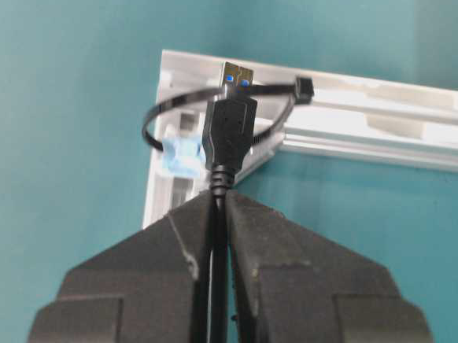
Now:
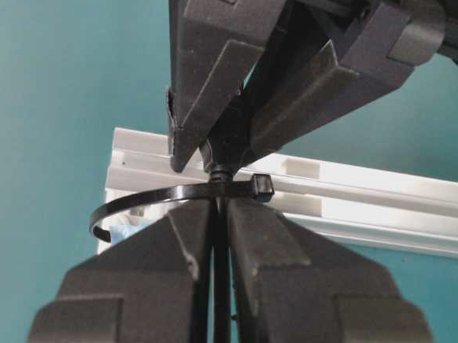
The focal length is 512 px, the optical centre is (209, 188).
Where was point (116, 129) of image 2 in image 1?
[163, 52]
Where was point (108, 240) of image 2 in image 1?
[162, 150]
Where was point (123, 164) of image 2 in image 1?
[171, 86]
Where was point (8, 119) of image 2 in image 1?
[56, 57]
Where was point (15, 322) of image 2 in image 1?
[76, 237]
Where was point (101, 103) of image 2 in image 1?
[142, 39]
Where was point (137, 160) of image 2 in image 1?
[182, 81]
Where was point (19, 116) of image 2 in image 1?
[66, 53]
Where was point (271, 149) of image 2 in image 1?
moved
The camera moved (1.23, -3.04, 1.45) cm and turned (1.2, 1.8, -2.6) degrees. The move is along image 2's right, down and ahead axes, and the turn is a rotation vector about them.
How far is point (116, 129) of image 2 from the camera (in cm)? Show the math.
In image 1: (163, 52)
Lens distortion: small
With the camera's turn undone = (163, 52) rotated by (-1.2, -1.8, 2.6) degrees = (153, 61)
Parallax in y = 61 - 129 = -68 px
Pixels from centre = 61 - 188 = -127 px
Depth = (focal length * move down - pixels from centre * move ahead) / parallax = (512 * (-3.04) - (-127) * 1.45) / (-68) = (-1556.48 - (-184.15)) / (-68) = -1372.33 / (-68) = 20.2 cm
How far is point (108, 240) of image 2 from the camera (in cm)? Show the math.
In image 1: (162, 150)
Lens distortion: small
With the camera's turn undone = (162, 150) rotated by (-1.2, -1.8, 2.6) degrees = (147, 158)
Parallax in y = 158 - 240 = -82 px
Pixels from centre = 158 - 188 = -30 px
Depth = (focal length * move down - pixels from centre * move ahead) / parallax = (512 * (-3.04) - (-30) * 1.45) / (-82) = (-1556.48 - (-43.5)) / (-82) = -1512.98 / (-82) = 18.5 cm
